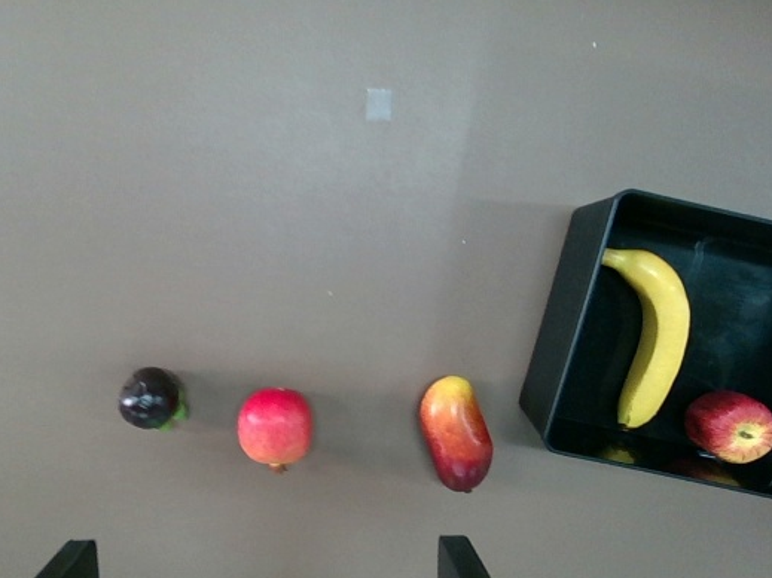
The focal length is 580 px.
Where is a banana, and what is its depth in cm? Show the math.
Location: (655, 281)
Edges: (643, 249), (658, 411)
Apparent size = √((658 − 643)² + (411 − 249)²) = 163 px
Actual size ≈ 16.3 cm
Depth = focal length × actual size / apparent size = 580 × 16.3 / 163 = 58.0 cm
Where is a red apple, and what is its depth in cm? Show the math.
Location: (735, 427)
Edges: (714, 453), (748, 397)
Apparent size = √((748 − 714)² + (453 − 397)²) = 66 px
Actual size ≈ 6.4 cm
Depth = focal length × actual size / apparent size = 580 × 6.4 / 66 = 56.2 cm
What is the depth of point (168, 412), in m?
0.58
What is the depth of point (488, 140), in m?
0.57
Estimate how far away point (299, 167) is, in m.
0.57
